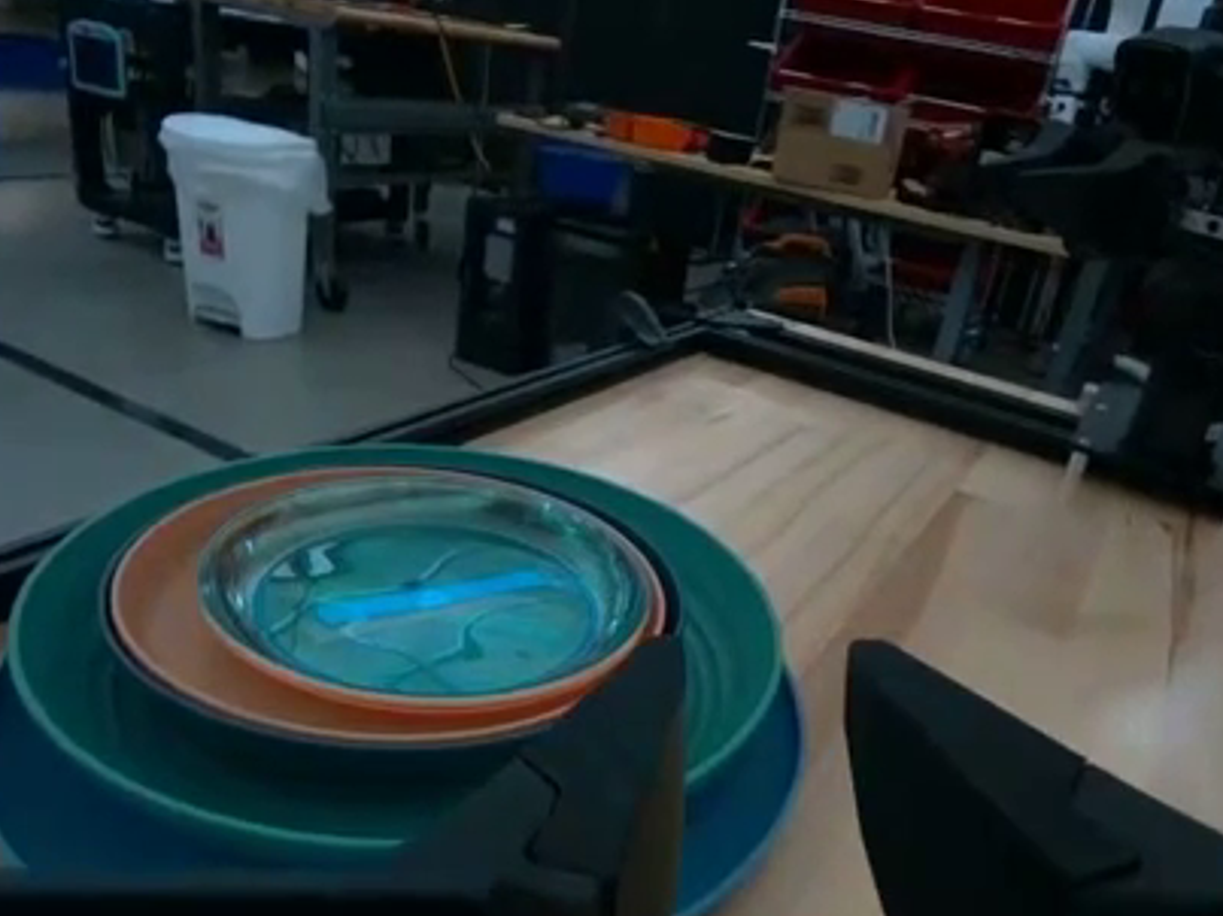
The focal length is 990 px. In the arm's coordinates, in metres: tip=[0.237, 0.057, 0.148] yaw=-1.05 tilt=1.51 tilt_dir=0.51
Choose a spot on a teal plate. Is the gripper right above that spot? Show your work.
Teal plate: at (280, 811)
Going straight down, the gripper lands: below the image
Error right in the image ≈ -0.094 m
Error up in the image ≈ 0.114 m
Image right, in the arm's axes = (cos(yaw), sin(yaw)) = (cos(-1.05), sin(-1.05)) = (0.498, -0.867)
Image up, in the arm's axes = (-sin(yaw), cos(yaw)) = (0.867, 0.498)
Move = error right · image right + error up · image up = -0.094 · (0.498, -0.867) + 0.114 · (0.867, 0.498) = (0.052, 0.138) m
Target = tip + move = (0.237, 0.057) + (0.052, 0.138) = (0.289, 0.195) m
Distance to move = √(0.052² + 0.138²) = 0.147 m
Lined up (within 0.02 m)? 0.147 ≥ 0.02, so no
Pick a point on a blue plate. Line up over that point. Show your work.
Blue plate: at (59, 826)
Going straight down, the gripper lands: below the image
Error right in the image ≈ -0.148 m
Error up in the image ≈ 0.107 m
Image right, in the arm's axes = (cos(yaw), sin(yaw)) = (cos(-1.05), sin(-1.05)) = (0.498, -0.867)
Image up, in the arm's axes = (-sin(yaw), cos(yaw)) = (0.867, 0.498)
Move = error right · image right + error up · image up = -0.148 · (0.498, -0.867) + 0.107 · (0.867, 0.498) = (0.019, 0.182) m
Target = tip + move = (0.237, 0.057) + (0.019, 0.182) = (0.256, 0.239) m
Distance to move = √(0.019² + 0.182²) = 0.183 m
Lined up before the move (within 0.02 m)? 0.183 ≥ 0.02, so no
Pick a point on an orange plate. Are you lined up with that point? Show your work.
Orange plate: at (186, 653)
Going straight down, the gripper lands: below the image
Error right in the image ≈ -0.142 m
Error up in the image ≈ 0.163 m
Image right, in the arm's axes = (cos(yaw), sin(yaw)) = (cos(-1.05), sin(-1.05)) = (0.498, -0.867)
Image up, in the arm's axes = (-sin(yaw), cos(yaw)) = (0.867, 0.498)
Move = error right · image right + error up · image up = -0.142 · (0.498, -0.867) + 0.163 · (0.867, 0.498) = (0.071, 0.204) m
Target = tip + move = (0.237, 0.057) + (0.071, 0.204) = (0.308, 0.261) m
Distance to move = √(0.071² + 0.204²) = 0.216 m
Lined up (within 0.02 m)? 0.216 ≥ 0.02, so no
